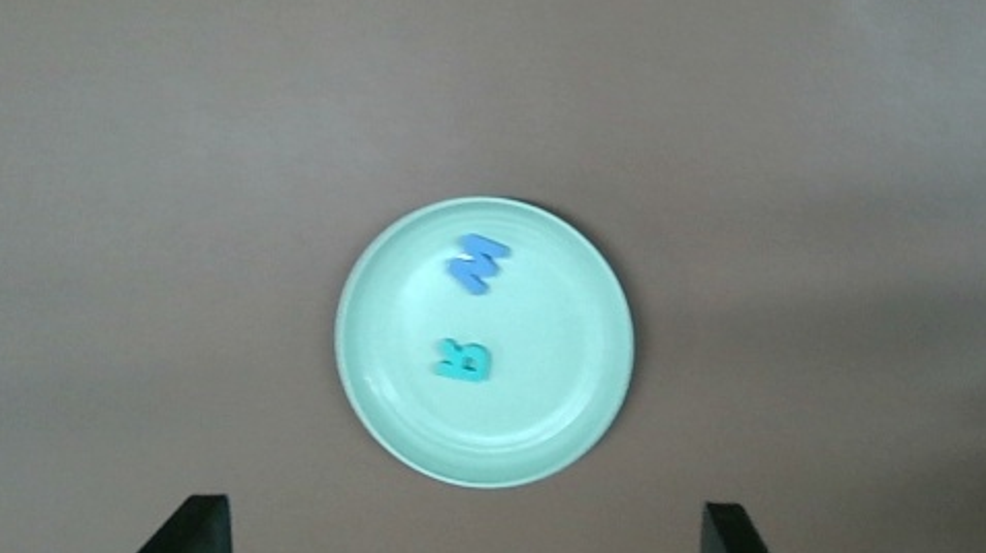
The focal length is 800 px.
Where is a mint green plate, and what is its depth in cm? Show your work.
Location: (485, 339)
Edge pixels: (337, 342), (632, 342)
Span in pixels = 632 - 337 = 295 px
Physical span ~ 20.0 cm
Distance = focal length * physical span / span in pixels = 800 * 20.0 / 295 = 54.2 cm
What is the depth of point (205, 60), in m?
0.561
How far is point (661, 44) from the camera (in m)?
0.538
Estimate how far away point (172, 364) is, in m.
0.584
